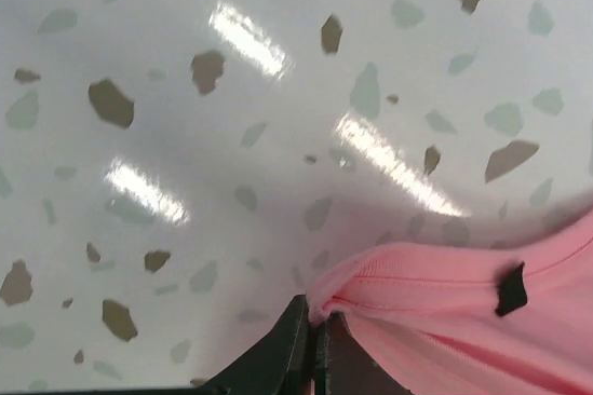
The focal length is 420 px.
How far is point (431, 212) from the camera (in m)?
0.189
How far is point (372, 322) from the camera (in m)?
0.179
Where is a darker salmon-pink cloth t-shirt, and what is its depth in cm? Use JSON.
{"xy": [590, 348], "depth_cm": 20.6}
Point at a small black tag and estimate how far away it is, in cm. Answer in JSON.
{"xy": [511, 285], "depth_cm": 18.9}
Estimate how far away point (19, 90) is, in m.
0.156
